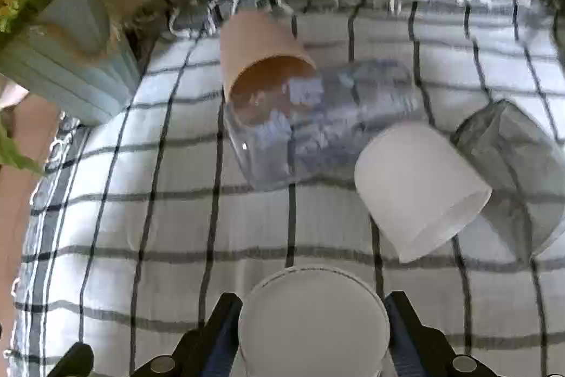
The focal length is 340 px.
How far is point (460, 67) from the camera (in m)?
0.270
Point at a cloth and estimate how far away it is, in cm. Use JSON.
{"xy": [177, 232], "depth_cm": 24.6}
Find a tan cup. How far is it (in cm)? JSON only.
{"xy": [261, 56], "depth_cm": 20.7}
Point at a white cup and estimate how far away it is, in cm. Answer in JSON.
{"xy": [421, 192], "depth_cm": 16.4}
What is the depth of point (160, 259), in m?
0.239
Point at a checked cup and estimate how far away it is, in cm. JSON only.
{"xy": [311, 357], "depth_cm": 9.5}
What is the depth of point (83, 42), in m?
0.219
